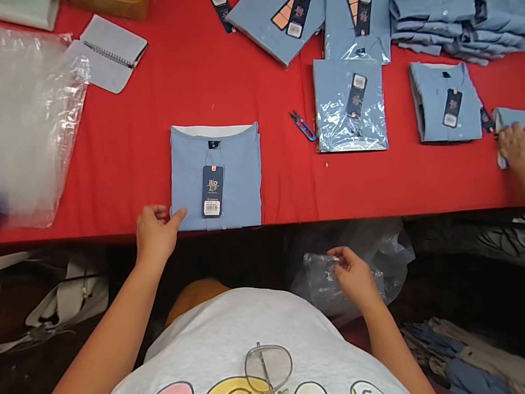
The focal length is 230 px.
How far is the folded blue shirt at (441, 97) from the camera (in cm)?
69.5
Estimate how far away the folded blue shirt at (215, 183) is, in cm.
55.1
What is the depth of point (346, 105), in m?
0.63
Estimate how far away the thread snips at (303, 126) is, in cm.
63.2
